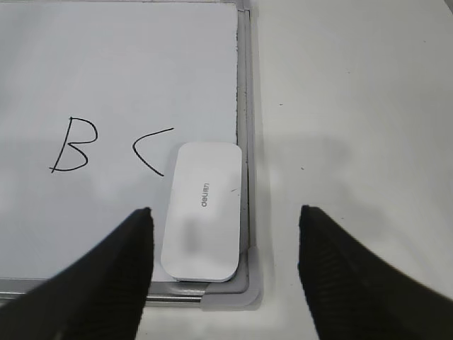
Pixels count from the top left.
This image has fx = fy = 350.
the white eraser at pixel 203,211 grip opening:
61 mm
